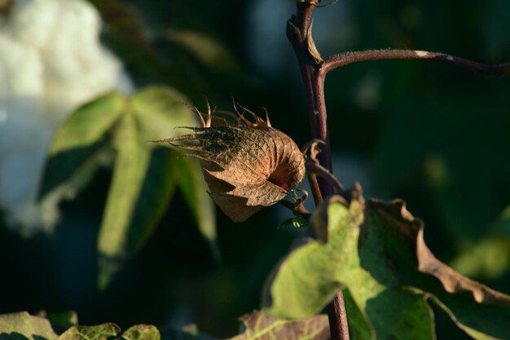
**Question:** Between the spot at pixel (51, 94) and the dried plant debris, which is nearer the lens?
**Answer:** The dried plant debris

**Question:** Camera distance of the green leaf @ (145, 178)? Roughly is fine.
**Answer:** Approx. 696 millimetres

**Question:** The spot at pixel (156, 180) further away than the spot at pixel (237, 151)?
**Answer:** Yep

